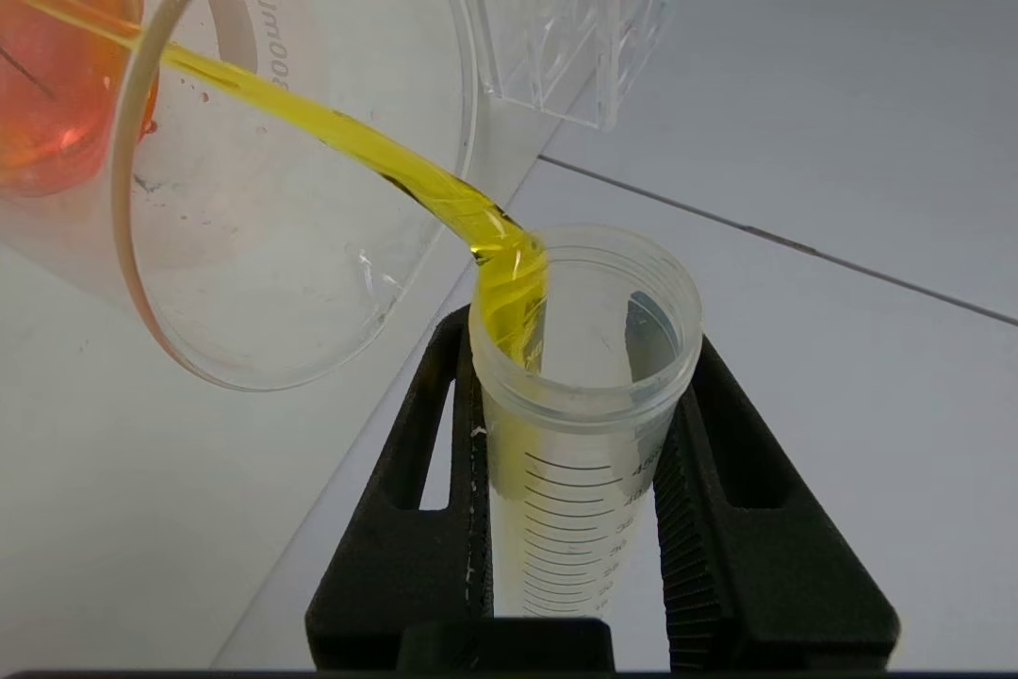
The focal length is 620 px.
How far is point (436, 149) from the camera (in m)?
0.318
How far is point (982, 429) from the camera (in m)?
0.328
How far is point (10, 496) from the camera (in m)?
0.185
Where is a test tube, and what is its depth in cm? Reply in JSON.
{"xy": [578, 416], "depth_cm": 12.2}
